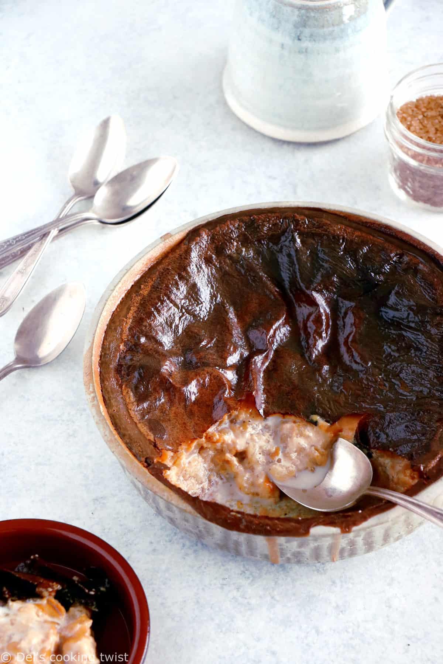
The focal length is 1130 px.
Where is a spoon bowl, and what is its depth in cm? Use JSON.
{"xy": [335, 481], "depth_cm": 68.3}
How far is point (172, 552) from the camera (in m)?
0.71
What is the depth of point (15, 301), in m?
0.83
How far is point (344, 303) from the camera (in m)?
0.75
